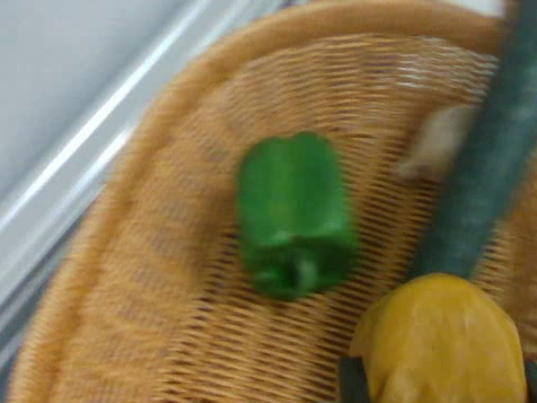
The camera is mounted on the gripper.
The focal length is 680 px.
Could you tell me the width of the pepper at x=295, y=216? Answer in a sentence. A grasp on the pepper at x=295, y=216 requires a jaw opening of about 6.1cm.
Estimate the camera's range to the basket at x=133, y=373. Answer in a sentence. From the lens, the basket at x=133, y=373 is about 37.7cm away.
What size is the pepper at x=295, y=216 along its longest edge? Answer in a sentence. Physically, the pepper at x=295, y=216 is about 8.8cm in length.
Estimate depth: the potato at x=447, y=385. Answer in a sentence. The photo places the potato at x=447, y=385 at a depth of 15.9cm.
Find the depth of the pepper at x=295, y=216. Answer in a sentence. Measured from the camera, the pepper at x=295, y=216 is 35.4cm away.
